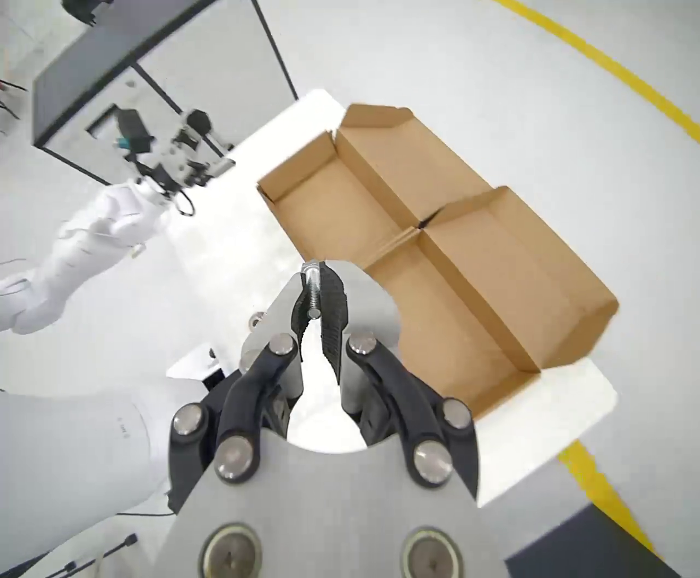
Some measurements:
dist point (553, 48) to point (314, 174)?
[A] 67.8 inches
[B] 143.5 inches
[A]
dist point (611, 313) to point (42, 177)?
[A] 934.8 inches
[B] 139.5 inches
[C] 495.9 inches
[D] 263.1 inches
[B]
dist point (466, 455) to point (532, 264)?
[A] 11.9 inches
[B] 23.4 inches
[B]
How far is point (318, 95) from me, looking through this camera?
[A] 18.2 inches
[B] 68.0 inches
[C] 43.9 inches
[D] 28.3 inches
[D]
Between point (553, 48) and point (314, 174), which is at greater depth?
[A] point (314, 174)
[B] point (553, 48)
[B]
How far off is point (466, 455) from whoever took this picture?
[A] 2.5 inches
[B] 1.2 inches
[A]
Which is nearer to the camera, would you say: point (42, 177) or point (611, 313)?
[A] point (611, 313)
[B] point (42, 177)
[A]
